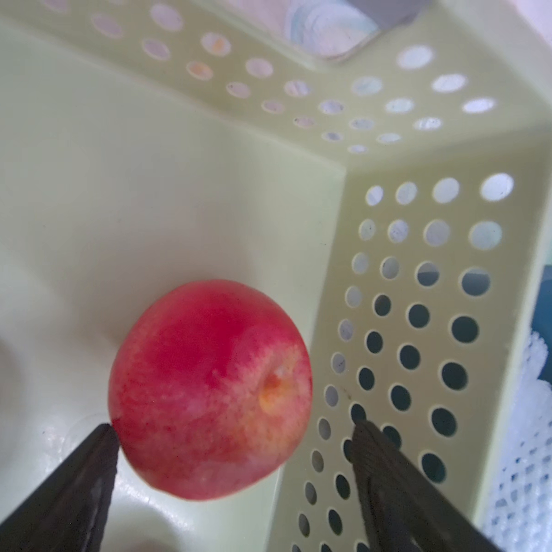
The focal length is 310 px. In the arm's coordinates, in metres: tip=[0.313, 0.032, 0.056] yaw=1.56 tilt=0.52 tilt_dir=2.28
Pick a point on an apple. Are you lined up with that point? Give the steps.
Apple: at (211, 389)
Going straight down, the gripper lands at: (239, 441)
Gap right in the picture ≈ -0.011 m
Gap up in the picture ≈ 0.022 m
Picture right, in the arm's axes = (cos(yaw), sin(yaw)) = (cos(1.56), sin(1.56)) = (0.011, 1.000)
Picture up, in the arm's axes = (-sin(yaw), cos(yaw)) = (-1.000, 0.011)
Move = gap right × picture right + gap up × picture up = -0.011 × (0.011, 1.000) + 0.022 × (-1.000, 0.011) = (-0.022, -0.011) m
Target = tip + move = (0.313, 0.032) + (-0.022, -0.011) = (0.291, 0.021) m
Distance to move = √((-0.022)² + (-0.011)²) = 0.025 m
Lined up (within 0.02 m)? 0.025 ≥ 0.02, so no
